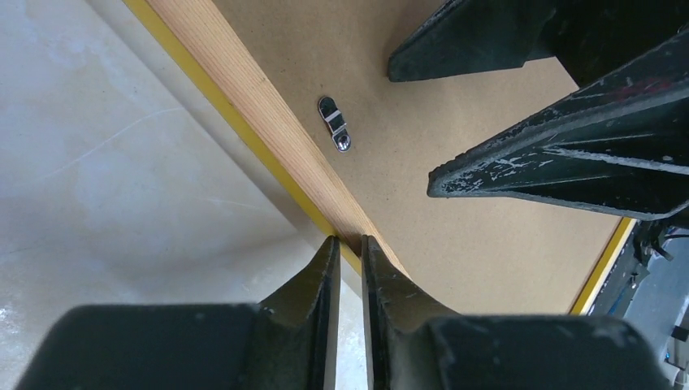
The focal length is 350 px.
From the camera's viewpoint, the closer of the spot at (54, 93) and the spot at (175, 289) is the spot at (54, 93).
The depth of the spot at (117, 272) is 11.4 cm.
The spot at (602, 291) lies at roughly 43.3 cm from the camera.
The camera's distance to the spot at (456, 66) comes out to 14.9 cm.
